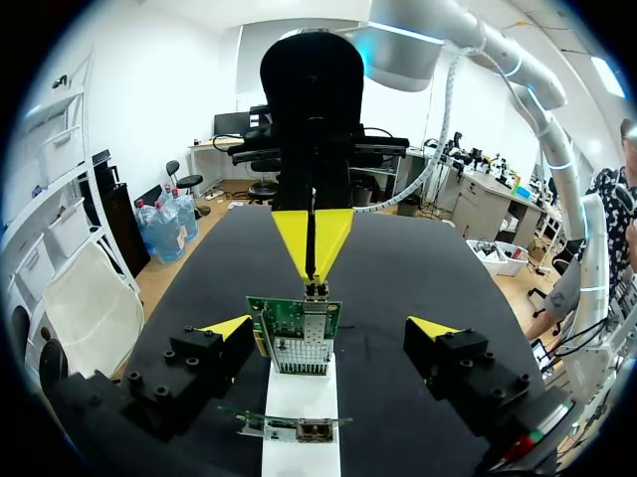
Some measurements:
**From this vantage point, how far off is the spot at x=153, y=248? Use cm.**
131.6

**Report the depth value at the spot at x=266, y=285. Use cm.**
33.6

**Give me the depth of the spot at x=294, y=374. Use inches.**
7.8

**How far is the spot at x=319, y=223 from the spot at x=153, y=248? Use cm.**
189.6

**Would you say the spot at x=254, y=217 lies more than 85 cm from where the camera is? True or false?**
false

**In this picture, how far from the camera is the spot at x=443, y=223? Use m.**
0.604

